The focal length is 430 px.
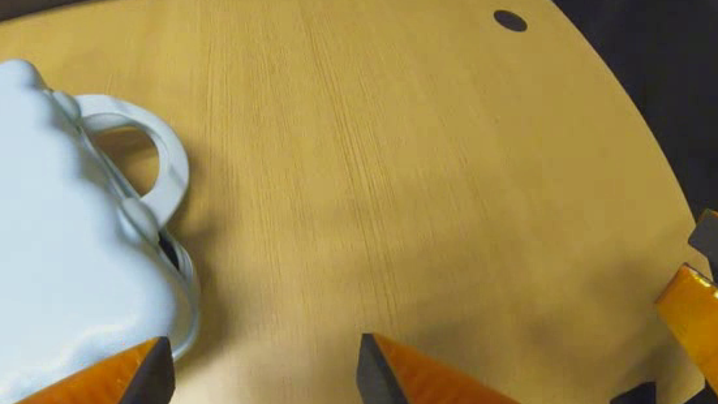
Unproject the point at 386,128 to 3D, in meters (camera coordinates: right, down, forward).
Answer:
(0.036, -0.103, 0.513)

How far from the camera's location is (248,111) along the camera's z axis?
0.49m

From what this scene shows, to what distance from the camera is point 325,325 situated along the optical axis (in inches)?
15.30

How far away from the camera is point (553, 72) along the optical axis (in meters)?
0.62

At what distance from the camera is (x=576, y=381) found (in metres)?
0.38

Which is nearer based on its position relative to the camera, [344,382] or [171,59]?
[344,382]

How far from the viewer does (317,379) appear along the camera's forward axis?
361 mm

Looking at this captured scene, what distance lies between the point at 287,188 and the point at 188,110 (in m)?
0.18

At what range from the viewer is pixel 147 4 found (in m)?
0.56

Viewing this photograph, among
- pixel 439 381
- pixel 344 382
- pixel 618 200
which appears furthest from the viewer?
pixel 618 200

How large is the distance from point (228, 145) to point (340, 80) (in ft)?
0.61

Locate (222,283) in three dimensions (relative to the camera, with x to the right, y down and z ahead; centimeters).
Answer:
(-13.2, 9.3, 38.9)

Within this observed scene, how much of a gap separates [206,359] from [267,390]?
0.221 ft

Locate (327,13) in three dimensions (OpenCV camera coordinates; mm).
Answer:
(-38, -339, 603)

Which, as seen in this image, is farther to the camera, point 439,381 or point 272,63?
point 272,63

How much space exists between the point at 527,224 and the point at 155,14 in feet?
2.13

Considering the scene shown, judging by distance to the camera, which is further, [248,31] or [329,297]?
[248,31]

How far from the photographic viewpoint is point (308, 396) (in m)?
0.35

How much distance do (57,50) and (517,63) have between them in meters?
0.75

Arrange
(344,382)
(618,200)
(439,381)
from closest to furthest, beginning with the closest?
(439,381), (344,382), (618,200)

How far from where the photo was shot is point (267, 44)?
0.55m

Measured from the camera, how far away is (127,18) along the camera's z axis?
541mm

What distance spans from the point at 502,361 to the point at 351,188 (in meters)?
0.27
